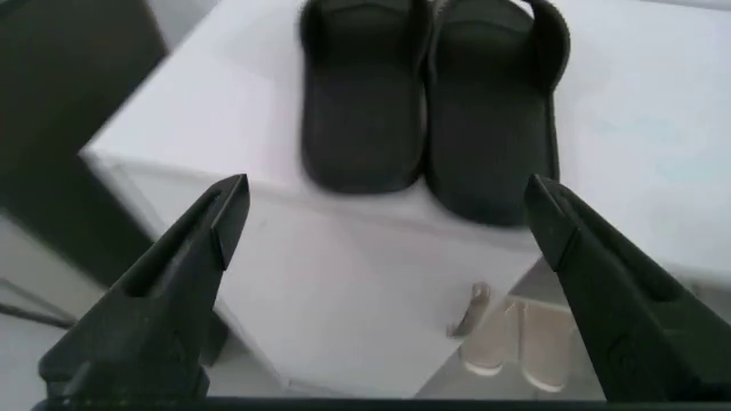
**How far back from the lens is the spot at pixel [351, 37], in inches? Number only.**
12.2

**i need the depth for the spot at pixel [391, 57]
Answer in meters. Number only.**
0.306

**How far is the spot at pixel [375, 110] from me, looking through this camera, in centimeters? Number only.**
28.4

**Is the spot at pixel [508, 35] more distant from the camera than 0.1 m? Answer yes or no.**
yes

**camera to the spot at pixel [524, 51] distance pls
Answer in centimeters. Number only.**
30.1

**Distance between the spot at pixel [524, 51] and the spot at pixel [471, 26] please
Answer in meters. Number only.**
0.049

